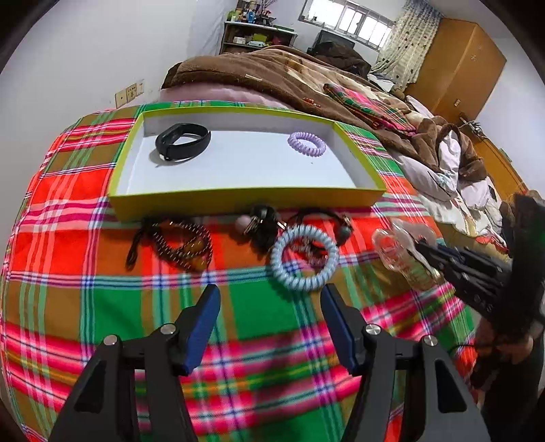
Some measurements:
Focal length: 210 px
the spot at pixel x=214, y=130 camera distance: 0.247 m
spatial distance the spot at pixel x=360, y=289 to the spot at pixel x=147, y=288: 0.175 m
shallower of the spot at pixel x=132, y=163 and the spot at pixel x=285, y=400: the spot at pixel x=285, y=400
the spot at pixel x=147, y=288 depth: 0.129 m
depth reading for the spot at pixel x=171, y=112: 0.209 m
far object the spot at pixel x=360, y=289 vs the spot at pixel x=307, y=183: the spot at pixel x=307, y=183
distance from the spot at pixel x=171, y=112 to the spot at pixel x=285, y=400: 0.312 m
